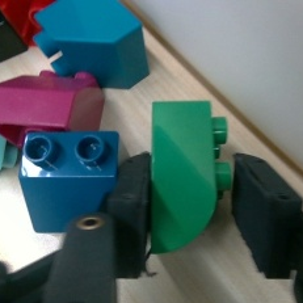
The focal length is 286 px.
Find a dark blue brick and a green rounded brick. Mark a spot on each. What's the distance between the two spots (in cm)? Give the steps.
Dark blue brick: at (67, 180), depth ≈ 7.4 cm
Green rounded brick: at (182, 177), depth ≈ 7.6 cm
Difference in the image plane ≈ 3.0 cm
Depth difference = 7.6 - 7.4 = 0.2 cm
Total distance = √(difference in the image plane² + depth difference²) = √(3.0² + 0.2²) = 3.0 cm
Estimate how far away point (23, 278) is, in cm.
5.7
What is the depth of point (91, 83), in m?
0.11
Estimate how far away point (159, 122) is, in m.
0.08
